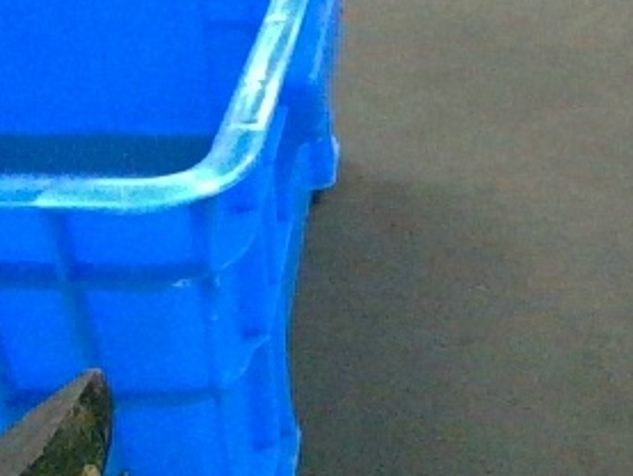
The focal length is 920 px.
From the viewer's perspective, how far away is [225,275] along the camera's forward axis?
27.0 centimetres

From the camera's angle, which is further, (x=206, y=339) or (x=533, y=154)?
(x=533, y=154)

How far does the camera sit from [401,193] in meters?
0.561

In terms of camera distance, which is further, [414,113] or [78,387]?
[414,113]

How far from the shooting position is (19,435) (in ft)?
0.296

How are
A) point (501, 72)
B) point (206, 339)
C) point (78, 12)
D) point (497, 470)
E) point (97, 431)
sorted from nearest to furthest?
1. point (97, 431)
2. point (206, 339)
3. point (497, 470)
4. point (78, 12)
5. point (501, 72)

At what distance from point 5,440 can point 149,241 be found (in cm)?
16.5

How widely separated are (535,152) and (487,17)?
0.264m

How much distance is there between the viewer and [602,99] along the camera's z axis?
2.214ft

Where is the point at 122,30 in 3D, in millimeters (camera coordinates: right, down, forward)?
(-113, -123, 549)

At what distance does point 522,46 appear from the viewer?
0.765 metres

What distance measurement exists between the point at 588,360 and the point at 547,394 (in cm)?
3.1

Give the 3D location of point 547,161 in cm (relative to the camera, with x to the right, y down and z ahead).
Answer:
(15.2, -5.1, 59.3)

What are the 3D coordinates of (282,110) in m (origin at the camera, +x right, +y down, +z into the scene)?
(-0.012, -0.045, 0.326)

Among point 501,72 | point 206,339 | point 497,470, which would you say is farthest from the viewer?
point 501,72

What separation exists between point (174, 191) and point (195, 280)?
0.100 ft

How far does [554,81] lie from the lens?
2.319ft

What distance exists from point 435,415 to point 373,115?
0.304m

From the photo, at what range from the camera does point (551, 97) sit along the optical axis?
68.1cm

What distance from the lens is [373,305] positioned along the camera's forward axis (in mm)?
470

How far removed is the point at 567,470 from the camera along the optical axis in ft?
1.225

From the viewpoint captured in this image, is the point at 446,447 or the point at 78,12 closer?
the point at 446,447

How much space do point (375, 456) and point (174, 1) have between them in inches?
11.48
